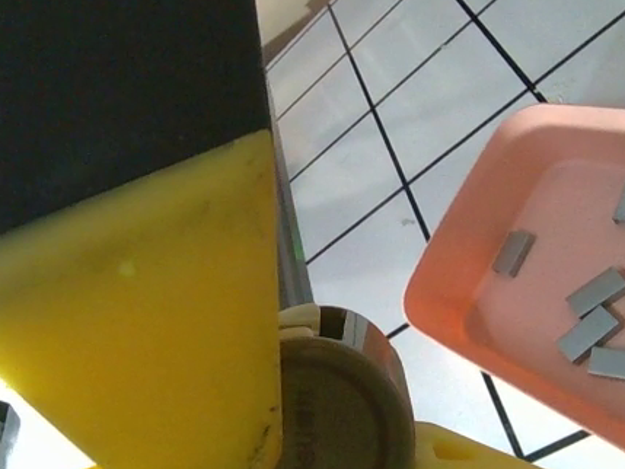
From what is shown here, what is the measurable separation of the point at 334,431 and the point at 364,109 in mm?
430

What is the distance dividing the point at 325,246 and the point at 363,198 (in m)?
0.046

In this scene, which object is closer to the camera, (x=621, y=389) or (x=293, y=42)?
(x=621, y=389)

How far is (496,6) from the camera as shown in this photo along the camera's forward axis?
42.3 cm

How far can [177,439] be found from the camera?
0.060 m

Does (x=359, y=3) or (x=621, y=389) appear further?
(x=359, y=3)

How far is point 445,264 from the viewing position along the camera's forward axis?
1.005 ft

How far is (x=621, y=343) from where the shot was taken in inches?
10.00

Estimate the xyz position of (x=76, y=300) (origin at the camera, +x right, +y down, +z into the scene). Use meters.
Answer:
(-0.020, 0.006, 0.047)

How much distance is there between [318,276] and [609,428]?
0.234 metres

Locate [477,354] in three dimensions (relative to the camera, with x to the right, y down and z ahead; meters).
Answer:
(0.084, 0.061, 0.294)

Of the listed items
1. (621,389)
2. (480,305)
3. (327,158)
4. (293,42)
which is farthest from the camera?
(293,42)

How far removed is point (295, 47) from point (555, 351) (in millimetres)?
465

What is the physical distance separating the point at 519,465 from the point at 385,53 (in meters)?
0.463

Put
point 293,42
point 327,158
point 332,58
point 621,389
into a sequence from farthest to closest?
point 293,42, point 332,58, point 327,158, point 621,389

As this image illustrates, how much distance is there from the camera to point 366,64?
51.2cm

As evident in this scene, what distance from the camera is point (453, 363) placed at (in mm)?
311

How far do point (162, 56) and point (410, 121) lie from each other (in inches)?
15.75

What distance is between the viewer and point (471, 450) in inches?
3.11

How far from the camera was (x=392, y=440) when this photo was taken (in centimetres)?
7.2

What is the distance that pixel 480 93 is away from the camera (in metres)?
0.393

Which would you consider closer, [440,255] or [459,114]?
[440,255]

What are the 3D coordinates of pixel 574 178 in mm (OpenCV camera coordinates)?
(138, -29, 308)
